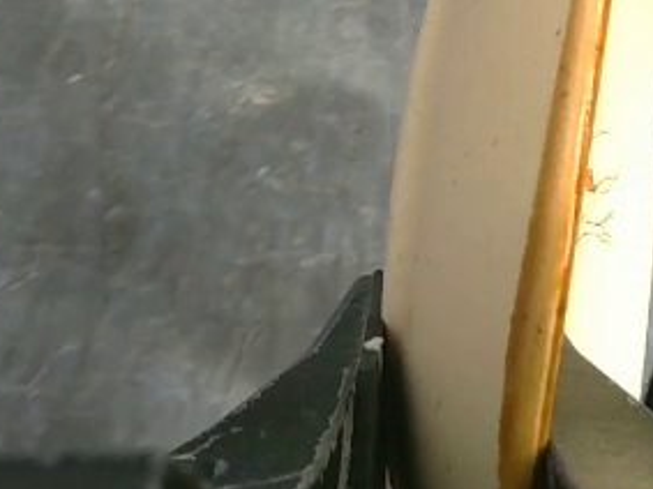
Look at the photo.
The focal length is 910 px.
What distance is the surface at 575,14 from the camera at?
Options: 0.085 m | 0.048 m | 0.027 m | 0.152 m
0.085 m
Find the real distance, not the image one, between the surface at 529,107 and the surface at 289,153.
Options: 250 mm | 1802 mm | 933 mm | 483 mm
250 mm
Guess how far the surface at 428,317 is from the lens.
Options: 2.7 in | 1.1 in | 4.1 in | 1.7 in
4.1 in
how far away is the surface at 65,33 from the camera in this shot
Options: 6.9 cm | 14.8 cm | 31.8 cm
31.8 cm
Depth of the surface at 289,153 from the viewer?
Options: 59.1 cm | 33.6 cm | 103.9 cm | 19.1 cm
33.6 cm
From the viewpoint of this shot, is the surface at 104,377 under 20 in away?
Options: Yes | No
Yes
